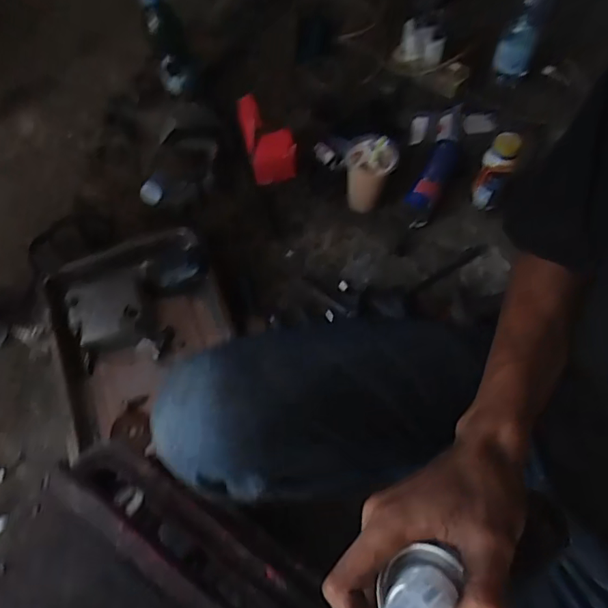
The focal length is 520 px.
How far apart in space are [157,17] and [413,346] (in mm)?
731

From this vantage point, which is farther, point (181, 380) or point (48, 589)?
point (48, 589)

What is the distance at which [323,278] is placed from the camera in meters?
0.844

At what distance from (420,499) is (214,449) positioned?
139 millimetres

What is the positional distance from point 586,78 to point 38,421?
1.181m

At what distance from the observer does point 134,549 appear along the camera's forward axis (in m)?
0.439

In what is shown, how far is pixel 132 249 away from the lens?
820mm

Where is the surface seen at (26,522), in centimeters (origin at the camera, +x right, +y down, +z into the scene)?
(-24.2, 19.0, 45.2)

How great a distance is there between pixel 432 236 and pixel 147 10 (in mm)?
589

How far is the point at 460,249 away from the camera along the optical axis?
2.824 feet

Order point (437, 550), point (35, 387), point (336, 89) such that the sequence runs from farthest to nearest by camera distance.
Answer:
point (336, 89)
point (35, 387)
point (437, 550)

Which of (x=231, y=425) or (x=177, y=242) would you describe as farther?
(x=177, y=242)

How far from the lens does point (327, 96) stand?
38.50 inches

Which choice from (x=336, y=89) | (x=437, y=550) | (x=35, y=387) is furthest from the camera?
(x=336, y=89)

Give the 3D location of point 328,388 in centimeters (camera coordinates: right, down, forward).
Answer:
(1.9, 6.3, 38.6)

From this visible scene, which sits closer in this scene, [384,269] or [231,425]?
[231,425]

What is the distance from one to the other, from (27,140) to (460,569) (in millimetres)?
1083

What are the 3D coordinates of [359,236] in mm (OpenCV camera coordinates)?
(95, -116, 886)

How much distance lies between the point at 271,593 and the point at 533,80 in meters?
0.991

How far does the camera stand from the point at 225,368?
14.47 inches

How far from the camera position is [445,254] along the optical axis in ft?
2.818

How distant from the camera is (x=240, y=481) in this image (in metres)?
0.357

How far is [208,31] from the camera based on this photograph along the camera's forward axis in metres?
1.053
